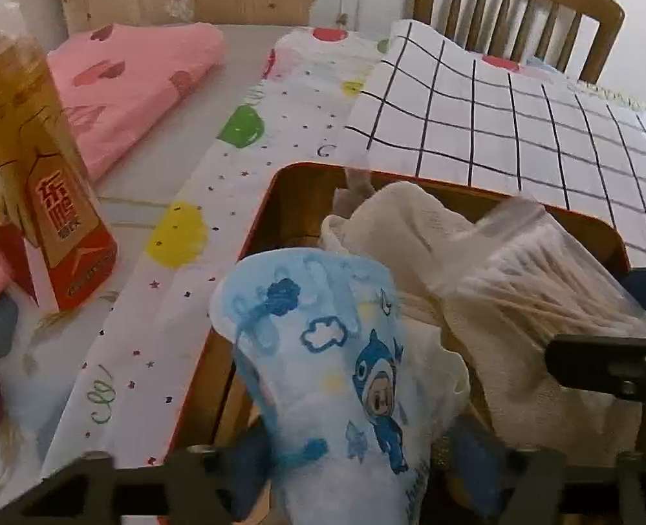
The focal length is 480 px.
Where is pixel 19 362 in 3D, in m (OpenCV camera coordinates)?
(-0.177, 0.052, 0.236)

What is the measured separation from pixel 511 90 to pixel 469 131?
4.25 inches

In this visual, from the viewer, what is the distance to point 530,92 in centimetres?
43.8

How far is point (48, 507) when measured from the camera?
70 millimetres

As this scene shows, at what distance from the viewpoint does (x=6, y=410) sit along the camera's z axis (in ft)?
0.709

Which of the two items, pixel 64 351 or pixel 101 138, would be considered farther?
pixel 101 138

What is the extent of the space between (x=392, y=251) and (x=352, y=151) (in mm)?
165

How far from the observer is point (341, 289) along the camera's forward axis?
14.6cm

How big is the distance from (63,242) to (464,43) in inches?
41.80

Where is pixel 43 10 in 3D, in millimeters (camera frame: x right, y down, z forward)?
(-382, -347, 507)

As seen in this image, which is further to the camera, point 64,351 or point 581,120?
point 581,120

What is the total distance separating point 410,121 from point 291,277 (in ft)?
0.912

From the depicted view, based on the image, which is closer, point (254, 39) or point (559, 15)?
point (254, 39)

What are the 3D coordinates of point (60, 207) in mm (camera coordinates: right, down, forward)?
(-134, -30, 220)

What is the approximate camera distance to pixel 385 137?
1.194 feet

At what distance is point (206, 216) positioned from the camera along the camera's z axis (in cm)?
30.7

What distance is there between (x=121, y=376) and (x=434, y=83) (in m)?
0.360

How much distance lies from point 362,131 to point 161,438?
0.259m

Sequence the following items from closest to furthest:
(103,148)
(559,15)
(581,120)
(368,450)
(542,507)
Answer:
(542,507), (368,450), (103,148), (581,120), (559,15)

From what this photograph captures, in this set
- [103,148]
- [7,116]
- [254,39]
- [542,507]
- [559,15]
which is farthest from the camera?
[559,15]

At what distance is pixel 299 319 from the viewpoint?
0.460 ft

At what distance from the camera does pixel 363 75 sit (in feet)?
1.424

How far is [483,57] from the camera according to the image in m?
0.489
